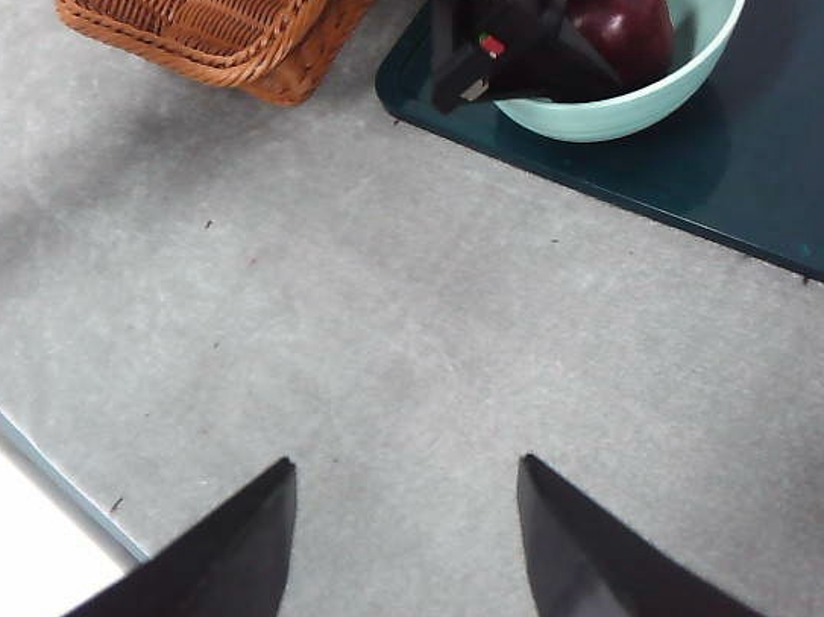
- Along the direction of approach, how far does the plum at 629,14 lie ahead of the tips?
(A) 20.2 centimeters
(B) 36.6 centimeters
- A
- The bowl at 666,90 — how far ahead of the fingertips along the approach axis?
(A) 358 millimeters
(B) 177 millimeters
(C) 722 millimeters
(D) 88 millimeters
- B
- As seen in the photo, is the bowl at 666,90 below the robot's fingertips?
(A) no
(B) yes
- A
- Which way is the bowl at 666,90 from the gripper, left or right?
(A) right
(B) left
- A
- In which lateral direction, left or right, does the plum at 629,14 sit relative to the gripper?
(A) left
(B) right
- B
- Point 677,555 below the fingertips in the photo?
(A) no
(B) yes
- B
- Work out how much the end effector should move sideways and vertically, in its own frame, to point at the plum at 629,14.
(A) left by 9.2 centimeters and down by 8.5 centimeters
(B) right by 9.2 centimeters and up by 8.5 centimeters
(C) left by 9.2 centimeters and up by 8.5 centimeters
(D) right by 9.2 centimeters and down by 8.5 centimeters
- B
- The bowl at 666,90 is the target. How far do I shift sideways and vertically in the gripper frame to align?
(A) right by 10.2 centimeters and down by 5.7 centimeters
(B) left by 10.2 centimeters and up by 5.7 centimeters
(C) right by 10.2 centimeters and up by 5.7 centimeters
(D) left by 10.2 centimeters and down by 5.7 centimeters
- C
